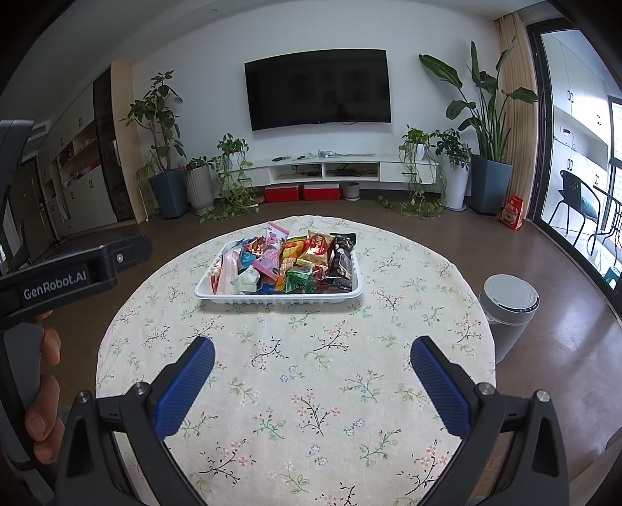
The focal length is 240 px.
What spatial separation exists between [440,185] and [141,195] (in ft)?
11.189

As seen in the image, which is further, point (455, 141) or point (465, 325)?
point (455, 141)

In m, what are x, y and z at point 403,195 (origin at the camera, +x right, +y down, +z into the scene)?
(0.921, -0.753, 2.205)

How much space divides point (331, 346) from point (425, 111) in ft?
8.303

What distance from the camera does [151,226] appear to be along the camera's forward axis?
88.02 inches

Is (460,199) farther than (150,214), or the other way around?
(150,214)

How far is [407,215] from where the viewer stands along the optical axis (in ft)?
6.226

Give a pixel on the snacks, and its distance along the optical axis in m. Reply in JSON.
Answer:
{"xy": [288, 264], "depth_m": 0.377}

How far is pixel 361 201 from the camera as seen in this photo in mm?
2231

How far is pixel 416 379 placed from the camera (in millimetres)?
228

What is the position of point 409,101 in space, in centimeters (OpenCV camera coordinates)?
(97.0, -167.0, 178.5)

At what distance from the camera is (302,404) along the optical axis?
0.221m

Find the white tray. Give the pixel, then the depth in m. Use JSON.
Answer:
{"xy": [272, 298], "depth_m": 0.332}

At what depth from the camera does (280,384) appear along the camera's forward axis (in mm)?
244

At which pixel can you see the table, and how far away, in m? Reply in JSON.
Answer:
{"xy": [295, 389], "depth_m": 0.237}

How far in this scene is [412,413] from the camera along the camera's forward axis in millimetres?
194

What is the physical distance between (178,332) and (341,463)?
0.287 meters

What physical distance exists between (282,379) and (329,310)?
0.127m

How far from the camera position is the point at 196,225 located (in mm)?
2062

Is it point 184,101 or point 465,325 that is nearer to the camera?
point 465,325
